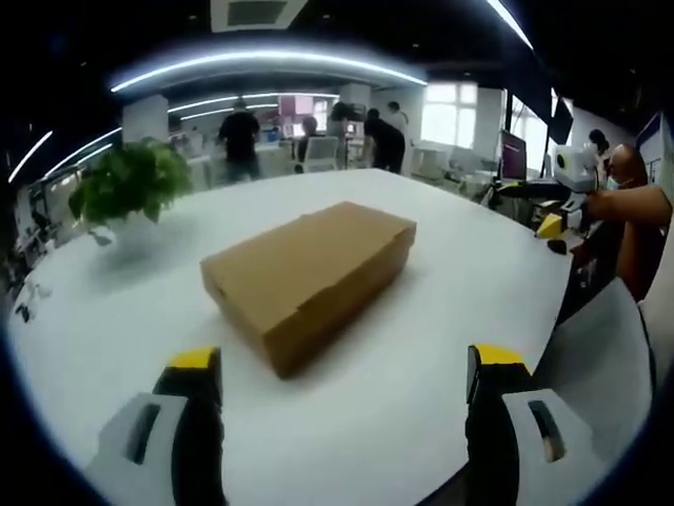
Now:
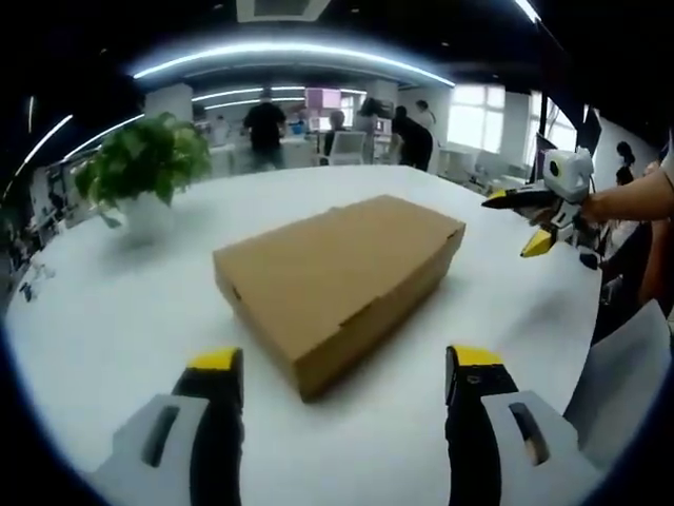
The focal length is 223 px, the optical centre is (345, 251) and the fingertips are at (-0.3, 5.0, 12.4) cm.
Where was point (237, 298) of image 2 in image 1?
[222, 295]
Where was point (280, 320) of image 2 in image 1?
[253, 308]
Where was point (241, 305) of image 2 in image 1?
[224, 300]
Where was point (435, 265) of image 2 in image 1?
[384, 260]
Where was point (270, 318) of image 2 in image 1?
[245, 307]
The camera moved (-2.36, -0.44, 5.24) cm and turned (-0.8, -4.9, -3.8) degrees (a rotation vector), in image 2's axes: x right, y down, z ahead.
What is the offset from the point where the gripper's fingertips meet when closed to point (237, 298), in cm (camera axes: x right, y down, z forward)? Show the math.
Match in image 1: (222, 295)
Lens distortion: noticeable, but triangulation still works here
Corrected for the turn = (222, 295) rotated by (0.8, 4.9, 3.8) degrees = (244, 283)
Parallax in y = 283 - 298 = -15 px
Pixels from centre = 283 - 251 = 32 px
Depth = (focal length × move down - pixels from centre × move ahead) / parallax = (223 × (-0.44) - 32 × 5.24) / (-15) = (-98.12 - 167.68) / (-15) = -265.8 / (-15) = 17.7 cm
Right of the camera ≈ -9.5 cm
Down from the camera ≈ 4.2 cm
Offset = (right, down, depth) - fingertips = (-9.5, 4.2, 17.7) - (-0.3, 5.0, 12.4) = (-9.2, -0.8, 5.3) cm
Would the fingertips close on that exact spot? no
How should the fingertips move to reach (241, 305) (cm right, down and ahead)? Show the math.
Match in image 1: (224, 300)
Lens distortion: noticeable, but triangulation still works here
Corrected for the turn = (224, 300) rotated by (0.8, 4.9, 3.8) degrees = (245, 288)
Parallax in y = 288 - 305 = -17 px
Pixels from centre = 288 - 251 = 37 px
Depth = (focal length × move down - pixels from centre × move ahead) / parallax = (223 × (-0.44) - 37 × 5.24) / (-17) = (-98.12 - 193.88) / (-17) = -292 / (-17) = 17.2 cm
Right of the camera ≈ -8.8 cm
Down from the camera ≈ 4.6 cm
Offset = (right, down, depth) - fingertips = (-8.8, 4.6, 17.2) - (-0.3, 5.0, 12.4) = (-8.5, -0.4, 4.8) cm
Would the fingertips close on that exact spot? no
